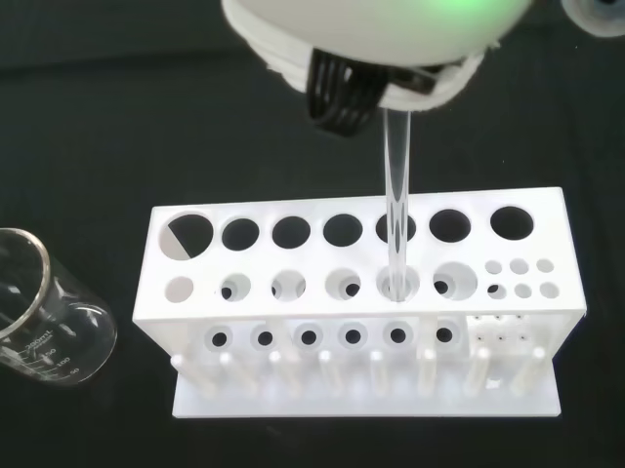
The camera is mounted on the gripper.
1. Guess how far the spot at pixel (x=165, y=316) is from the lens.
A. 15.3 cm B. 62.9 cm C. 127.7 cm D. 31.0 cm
D
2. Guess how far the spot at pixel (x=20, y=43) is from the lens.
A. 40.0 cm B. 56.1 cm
B
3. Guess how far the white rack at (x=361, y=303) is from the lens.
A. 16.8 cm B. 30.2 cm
B
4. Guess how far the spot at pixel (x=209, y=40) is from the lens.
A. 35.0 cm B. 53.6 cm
B
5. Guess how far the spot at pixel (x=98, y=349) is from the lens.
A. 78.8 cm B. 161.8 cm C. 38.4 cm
C
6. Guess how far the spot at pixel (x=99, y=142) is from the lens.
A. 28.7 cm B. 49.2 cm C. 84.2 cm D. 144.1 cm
B
